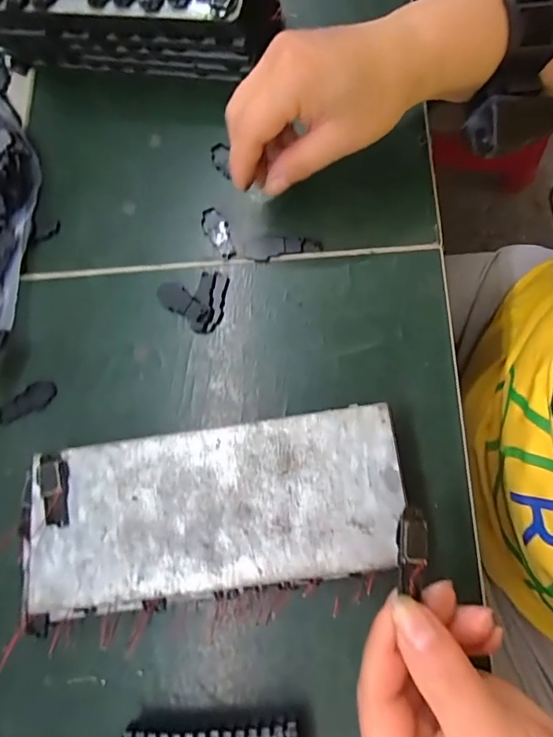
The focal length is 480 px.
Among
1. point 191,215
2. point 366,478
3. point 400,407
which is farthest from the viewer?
point 191,215

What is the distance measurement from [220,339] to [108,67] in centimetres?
23.5

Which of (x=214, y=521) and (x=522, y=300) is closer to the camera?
(x=214, y=521)

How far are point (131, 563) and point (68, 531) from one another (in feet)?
0.127

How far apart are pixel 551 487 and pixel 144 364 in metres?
0.264

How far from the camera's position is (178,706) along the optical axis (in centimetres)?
26.3

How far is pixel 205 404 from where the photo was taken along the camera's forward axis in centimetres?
29.6

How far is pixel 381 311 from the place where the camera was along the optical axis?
28.8 centimetres

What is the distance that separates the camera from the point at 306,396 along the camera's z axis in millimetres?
286

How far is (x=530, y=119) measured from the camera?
255 mm

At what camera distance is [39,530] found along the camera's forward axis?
0.895ft

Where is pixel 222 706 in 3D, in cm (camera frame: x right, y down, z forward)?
(-2.5, 16.7, 25.7)

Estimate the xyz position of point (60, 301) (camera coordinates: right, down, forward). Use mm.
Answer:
(-144, -48, 334)

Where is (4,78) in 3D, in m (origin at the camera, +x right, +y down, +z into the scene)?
(-0.212, -0.230, 0.376)

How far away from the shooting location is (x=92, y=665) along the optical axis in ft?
0.931

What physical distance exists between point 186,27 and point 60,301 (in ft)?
0.653

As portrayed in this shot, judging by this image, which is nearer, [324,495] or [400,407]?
[324,495]

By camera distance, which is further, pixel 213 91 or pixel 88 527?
pixel 213 91

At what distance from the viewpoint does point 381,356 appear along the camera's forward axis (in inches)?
11.15

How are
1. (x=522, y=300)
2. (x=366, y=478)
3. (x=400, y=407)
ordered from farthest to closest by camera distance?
1. (x=522, y=300)
2. (x=400, y=407)
3. (x=366, y=478)

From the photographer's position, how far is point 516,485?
309 millimetres

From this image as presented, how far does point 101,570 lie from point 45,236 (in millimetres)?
221

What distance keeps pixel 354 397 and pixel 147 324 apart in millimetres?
141
